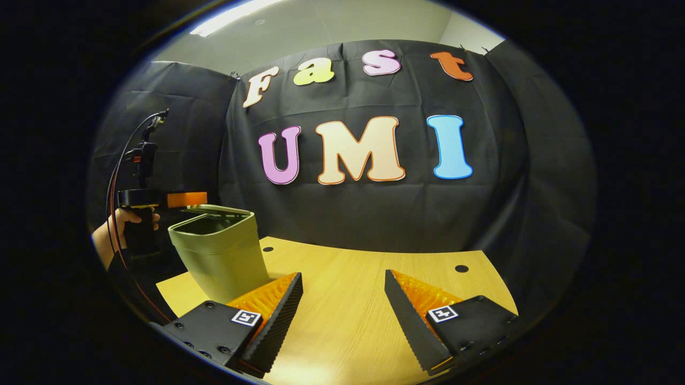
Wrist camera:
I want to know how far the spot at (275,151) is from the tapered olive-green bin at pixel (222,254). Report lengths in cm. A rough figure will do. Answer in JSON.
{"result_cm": 65}
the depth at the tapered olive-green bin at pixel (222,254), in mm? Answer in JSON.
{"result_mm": 266}
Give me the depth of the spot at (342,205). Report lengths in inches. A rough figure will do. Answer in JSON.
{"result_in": 28}
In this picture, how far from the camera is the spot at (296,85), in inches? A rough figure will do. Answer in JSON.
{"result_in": 28}
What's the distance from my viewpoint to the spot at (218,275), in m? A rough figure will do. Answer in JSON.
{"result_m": 0.25}
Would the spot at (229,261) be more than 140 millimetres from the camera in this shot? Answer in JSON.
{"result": true}
